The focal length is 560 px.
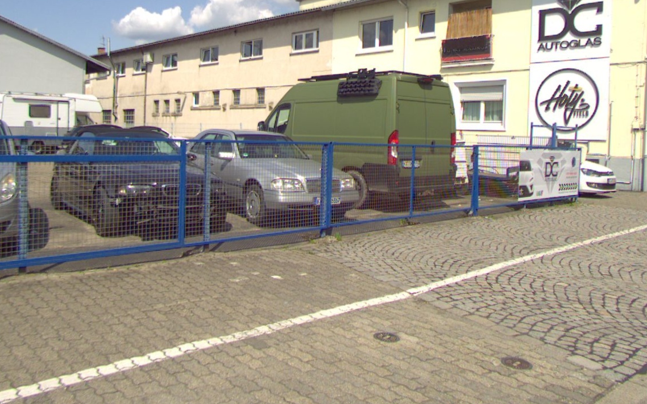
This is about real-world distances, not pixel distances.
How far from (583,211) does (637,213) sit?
110cm

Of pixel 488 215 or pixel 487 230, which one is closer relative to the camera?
pixel 487 230

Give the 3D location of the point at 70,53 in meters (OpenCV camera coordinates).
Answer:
(-15.30, -8.59, 32.24)

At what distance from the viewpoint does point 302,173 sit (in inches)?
332

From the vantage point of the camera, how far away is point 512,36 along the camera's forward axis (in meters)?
20.4

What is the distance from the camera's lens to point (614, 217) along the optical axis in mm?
11157

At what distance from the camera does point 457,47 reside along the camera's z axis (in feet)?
71.0

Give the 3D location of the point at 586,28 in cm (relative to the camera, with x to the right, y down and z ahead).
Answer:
(842, -541, 1866)

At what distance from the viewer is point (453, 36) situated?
71.0ft

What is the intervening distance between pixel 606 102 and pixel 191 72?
2415cm

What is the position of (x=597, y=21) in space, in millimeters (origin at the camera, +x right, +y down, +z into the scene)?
(8653, -5551, 18430)

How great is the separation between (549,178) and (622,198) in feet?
11.8

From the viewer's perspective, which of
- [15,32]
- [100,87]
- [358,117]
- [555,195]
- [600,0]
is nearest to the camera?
[358,117]

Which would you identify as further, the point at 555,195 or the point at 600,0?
the point at 600,0

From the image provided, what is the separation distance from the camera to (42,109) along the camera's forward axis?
24920mm

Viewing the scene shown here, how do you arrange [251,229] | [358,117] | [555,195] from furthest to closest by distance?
[555,195] → [358,117] → [251,229]

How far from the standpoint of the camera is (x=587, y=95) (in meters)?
18.8

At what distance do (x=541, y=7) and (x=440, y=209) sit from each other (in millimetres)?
11861

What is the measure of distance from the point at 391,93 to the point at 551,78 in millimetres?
11475

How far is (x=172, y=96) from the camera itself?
3632 cm

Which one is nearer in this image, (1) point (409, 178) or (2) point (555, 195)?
(1) point (409, 178)

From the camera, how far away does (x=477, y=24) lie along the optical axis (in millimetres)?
20969

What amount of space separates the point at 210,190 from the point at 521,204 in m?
7.64
